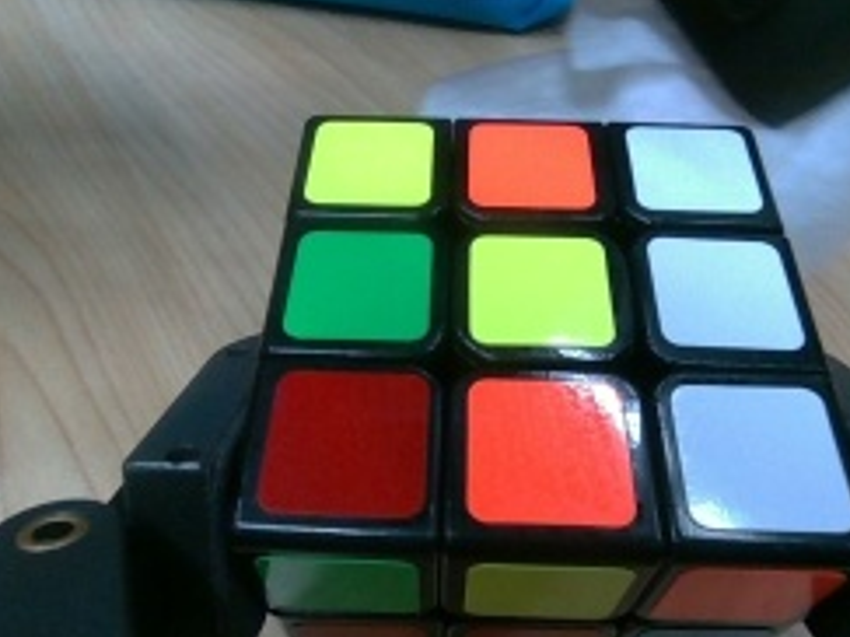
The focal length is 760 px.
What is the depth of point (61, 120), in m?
0.219
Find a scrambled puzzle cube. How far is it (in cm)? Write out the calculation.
Position in the image: (540, 316)
Edges: (255, 401), (836, 412)
Span in the image = √((836 - 255)² + (412 - 401)²) = 581 px
Physical span ≈ 4.9 cm
Distance from the camera = focal length · physical span / span in the image = 760 · 4.9 / 581 = 6.4 cm
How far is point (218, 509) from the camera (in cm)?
6.2
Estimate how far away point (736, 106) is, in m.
0.098
